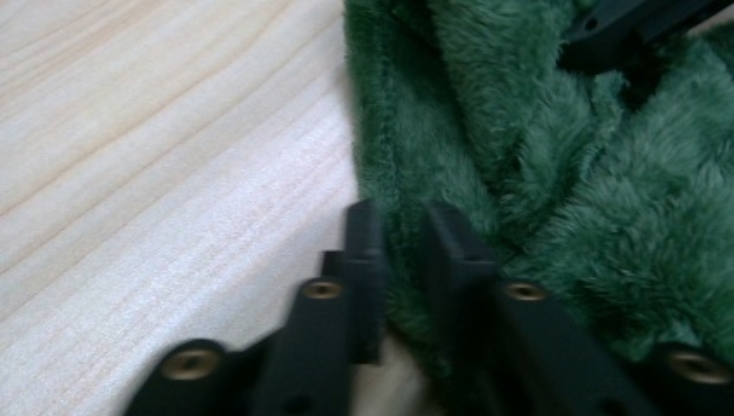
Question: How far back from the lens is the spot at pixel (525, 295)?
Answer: 6.8 cm.

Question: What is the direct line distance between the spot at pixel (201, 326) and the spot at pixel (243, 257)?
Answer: 2.2 cm.

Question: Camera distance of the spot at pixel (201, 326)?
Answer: 10.3 cm.

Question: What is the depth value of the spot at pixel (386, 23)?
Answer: 11.6 cm.

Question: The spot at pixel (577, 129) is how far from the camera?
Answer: 10.2 cm.

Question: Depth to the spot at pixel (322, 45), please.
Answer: 13.8 cm.

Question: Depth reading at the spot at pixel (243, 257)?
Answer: 11.0 cm.

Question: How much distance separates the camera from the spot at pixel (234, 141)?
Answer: 12.2 cm.

